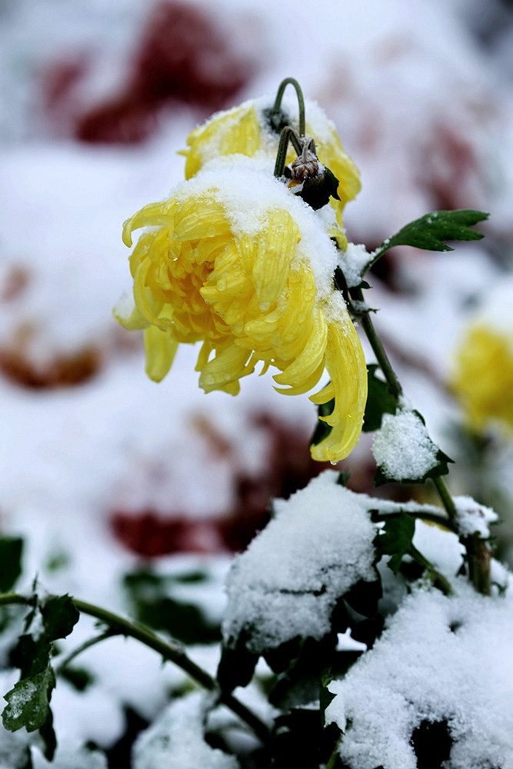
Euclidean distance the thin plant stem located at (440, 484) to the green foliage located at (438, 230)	3.1 inches.
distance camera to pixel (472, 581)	13.6 inches.
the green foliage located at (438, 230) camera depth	12.2 inches.
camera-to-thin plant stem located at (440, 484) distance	12.7 inches.
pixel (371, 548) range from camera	12.9 inches.
